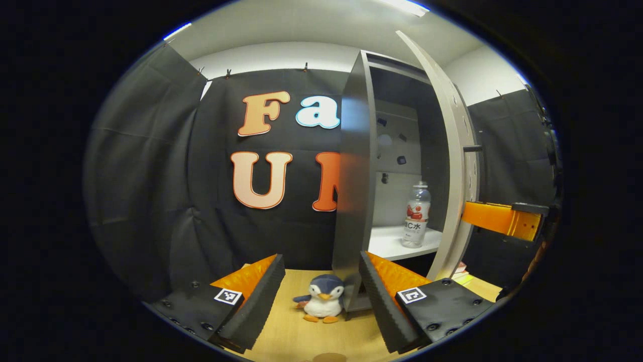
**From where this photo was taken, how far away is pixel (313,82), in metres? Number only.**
0.762

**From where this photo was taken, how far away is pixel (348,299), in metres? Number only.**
0.317

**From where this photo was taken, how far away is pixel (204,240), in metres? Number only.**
0.657

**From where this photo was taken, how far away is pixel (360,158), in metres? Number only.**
0.353

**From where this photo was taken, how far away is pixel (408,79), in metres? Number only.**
0.356

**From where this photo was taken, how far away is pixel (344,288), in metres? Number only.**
0.362

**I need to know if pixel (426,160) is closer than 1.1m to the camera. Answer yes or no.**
yes

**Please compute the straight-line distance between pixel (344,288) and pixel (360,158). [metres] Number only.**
0.403

